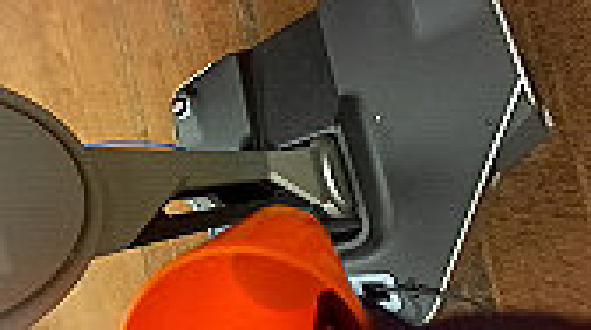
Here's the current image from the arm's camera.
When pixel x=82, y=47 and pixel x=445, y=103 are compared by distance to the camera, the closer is pixel x=445, y=103.
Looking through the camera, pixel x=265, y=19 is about 90.1 centimetres away.
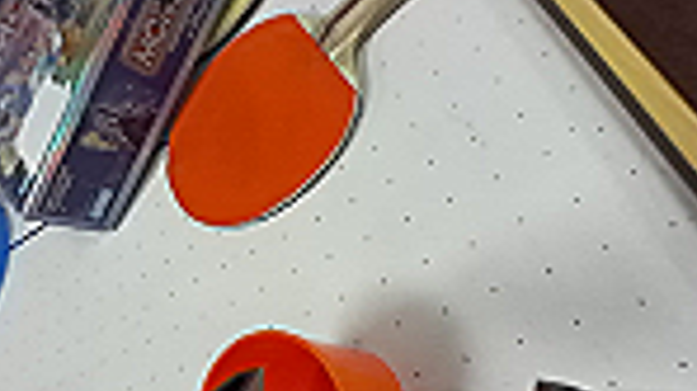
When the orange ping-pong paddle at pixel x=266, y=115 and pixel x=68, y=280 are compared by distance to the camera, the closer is the orange ping-pong paddle at pixel x=266, y=115.
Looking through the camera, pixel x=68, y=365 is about 33.9 centimetres away.
